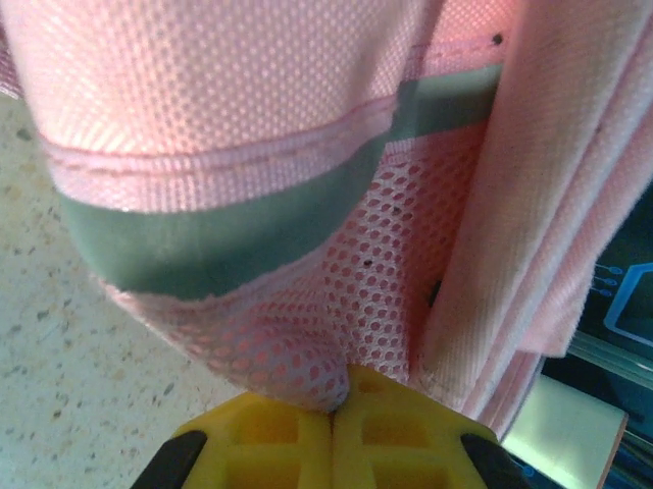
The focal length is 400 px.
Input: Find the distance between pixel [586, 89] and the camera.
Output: I'd estimate 63 mm.
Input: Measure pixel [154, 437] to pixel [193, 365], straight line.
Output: About 34 mm apart.
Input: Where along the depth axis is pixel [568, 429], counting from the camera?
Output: Approximately 545 mm.
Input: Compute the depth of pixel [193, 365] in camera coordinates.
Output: Approximately 170 mm.
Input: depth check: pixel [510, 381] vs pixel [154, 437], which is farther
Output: Pixel [154, 437].
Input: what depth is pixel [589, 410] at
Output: Estimated at 546 mm.
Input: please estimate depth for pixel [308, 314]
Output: Estimated at 73 mm.
